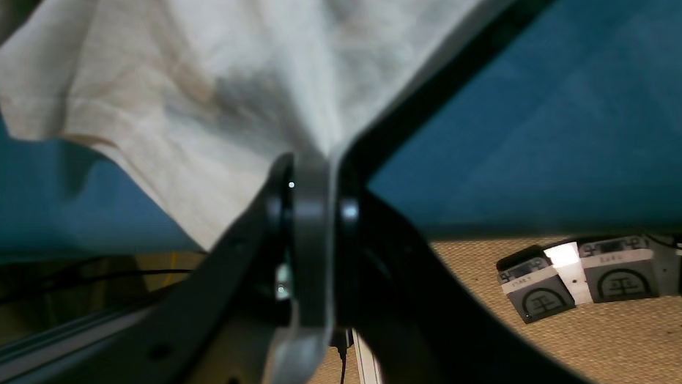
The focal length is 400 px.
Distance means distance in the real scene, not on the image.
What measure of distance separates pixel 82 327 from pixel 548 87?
0.364 m

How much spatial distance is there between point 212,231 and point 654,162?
12.1 cm

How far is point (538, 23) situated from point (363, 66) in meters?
0.042

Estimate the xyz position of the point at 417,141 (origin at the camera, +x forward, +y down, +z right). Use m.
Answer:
(0.108, -0.013, 0.020)

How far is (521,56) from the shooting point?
3.93 inches

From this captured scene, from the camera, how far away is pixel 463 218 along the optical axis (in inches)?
4.32

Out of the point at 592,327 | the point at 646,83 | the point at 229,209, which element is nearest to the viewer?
the point at 646,83

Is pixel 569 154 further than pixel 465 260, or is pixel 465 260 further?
pixel 465 260

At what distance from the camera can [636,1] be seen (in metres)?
0.090

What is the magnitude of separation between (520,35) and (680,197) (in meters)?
0.051

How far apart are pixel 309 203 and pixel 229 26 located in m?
0.064

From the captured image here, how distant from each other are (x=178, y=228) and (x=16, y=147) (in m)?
0.119

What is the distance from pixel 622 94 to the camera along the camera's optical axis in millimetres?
91

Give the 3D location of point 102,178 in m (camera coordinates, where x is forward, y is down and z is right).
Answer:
(0.165, -0.006, -0.101)

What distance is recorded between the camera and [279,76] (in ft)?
0.362

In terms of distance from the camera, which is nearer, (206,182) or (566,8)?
(566,8)

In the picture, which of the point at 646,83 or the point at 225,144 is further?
the point at 225,144

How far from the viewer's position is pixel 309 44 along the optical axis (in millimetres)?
110

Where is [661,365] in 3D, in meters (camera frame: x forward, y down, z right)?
(0.712, 0.305, 0.561)

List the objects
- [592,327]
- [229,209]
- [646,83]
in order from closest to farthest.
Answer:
[646,83] < [229,209] < [592,327]

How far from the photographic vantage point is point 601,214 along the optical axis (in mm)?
98

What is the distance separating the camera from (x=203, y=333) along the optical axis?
6.0cm

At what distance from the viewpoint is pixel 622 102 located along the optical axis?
0.091m
